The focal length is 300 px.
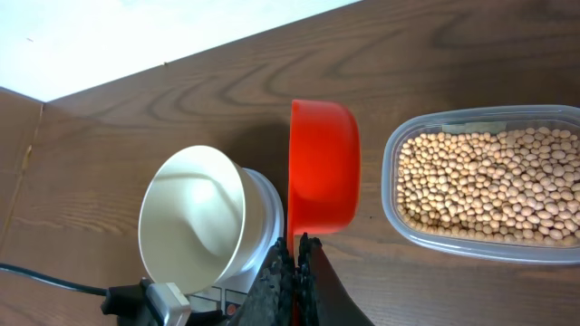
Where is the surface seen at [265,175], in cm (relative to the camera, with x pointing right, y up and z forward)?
(-3.0, -1.9, 41.7)

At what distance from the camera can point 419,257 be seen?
0.302m

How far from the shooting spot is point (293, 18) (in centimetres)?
45.6

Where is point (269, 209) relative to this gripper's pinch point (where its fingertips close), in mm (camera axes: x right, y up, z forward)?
(-22, -24, 268)

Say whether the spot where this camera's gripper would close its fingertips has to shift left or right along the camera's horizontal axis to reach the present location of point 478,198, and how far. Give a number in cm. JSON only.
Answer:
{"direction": "right", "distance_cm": 16.0}

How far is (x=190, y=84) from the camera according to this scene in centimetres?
55.0

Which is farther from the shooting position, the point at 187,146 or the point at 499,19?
the point at 187,146

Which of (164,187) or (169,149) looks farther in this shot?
(169,149)

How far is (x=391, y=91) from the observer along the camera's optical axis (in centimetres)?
35.9

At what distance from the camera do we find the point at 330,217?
98mm

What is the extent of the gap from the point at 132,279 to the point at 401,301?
1.426 ft

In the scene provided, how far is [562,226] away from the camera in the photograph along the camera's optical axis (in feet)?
0.694

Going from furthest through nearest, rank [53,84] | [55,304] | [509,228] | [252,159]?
[53,84] > [55,304] > [252,159] > [509,228]

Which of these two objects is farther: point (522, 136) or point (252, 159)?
point (252, 159)

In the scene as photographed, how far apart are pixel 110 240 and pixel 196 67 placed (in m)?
0.367

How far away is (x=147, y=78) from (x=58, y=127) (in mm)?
360

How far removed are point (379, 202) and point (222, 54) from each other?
1.237ft

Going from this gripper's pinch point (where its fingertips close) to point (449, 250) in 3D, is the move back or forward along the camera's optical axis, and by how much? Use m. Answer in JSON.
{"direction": "forward", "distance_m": 0.138}

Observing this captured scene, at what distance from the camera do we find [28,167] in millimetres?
811

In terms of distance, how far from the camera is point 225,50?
1.728 ft

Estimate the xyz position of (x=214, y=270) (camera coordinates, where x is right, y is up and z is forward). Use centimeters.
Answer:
(-9.0, -13.4, 36.0)

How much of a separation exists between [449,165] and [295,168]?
0.721 feet

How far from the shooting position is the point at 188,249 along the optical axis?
0.388 metres

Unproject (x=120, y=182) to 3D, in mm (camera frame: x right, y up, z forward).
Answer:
(-331, -42, 582)

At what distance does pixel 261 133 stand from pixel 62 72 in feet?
1.868

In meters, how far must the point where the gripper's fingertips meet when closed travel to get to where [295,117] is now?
0.051

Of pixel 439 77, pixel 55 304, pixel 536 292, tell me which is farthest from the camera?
pixel 55 304
